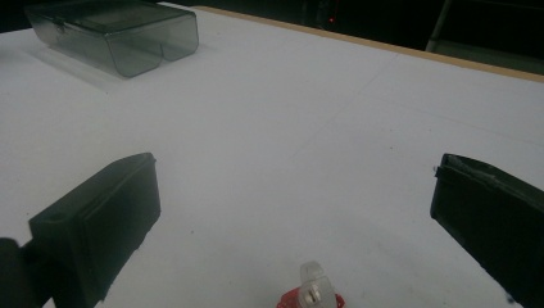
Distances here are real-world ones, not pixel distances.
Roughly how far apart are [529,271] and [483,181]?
0.070 feet

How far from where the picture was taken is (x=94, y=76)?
1.011ft

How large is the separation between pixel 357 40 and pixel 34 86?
0.458m

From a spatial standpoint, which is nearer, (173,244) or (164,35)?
(173,244)

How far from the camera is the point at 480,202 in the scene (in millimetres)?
71

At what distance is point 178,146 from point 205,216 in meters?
0.073

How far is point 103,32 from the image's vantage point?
271 mm

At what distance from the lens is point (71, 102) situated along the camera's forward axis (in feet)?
0.862

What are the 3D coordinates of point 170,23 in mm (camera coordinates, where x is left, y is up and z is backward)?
(115, 150, -317)

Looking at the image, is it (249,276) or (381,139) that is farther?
(381,139)

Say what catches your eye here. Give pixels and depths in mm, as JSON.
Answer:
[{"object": "box", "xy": [117, 31], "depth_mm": 276}]

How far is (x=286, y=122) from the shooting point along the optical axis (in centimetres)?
24.2

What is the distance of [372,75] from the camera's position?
0.328 metres

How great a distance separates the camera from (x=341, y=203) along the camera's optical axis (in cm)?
17.3

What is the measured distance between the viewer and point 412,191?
18.3 cm

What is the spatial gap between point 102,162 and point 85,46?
190mm

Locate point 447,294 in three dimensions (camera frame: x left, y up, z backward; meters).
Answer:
(-0.084, -0.066, -0.131)

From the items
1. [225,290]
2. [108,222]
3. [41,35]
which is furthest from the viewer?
[41,35]
